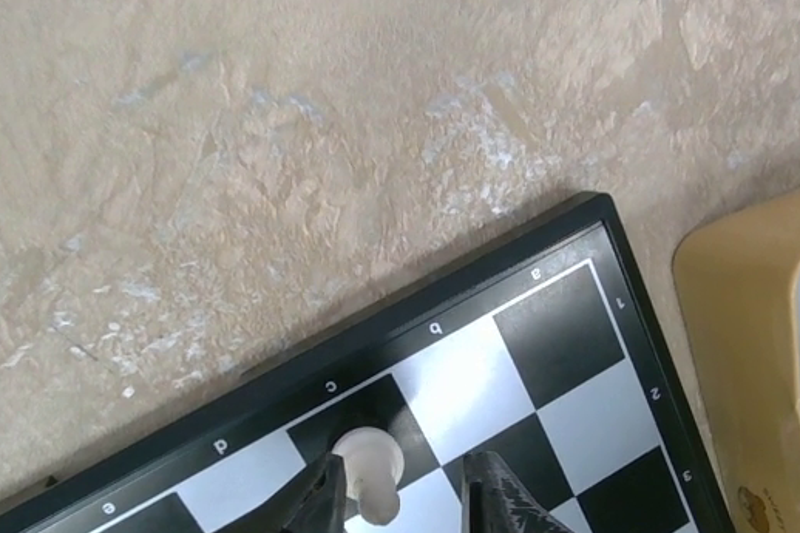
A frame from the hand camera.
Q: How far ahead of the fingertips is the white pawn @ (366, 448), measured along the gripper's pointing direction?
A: roughly 1.7 cm
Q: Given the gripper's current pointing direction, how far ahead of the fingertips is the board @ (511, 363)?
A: roughly 4.3 cm
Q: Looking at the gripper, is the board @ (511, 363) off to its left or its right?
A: right
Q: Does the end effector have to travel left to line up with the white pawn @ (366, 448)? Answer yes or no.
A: yes
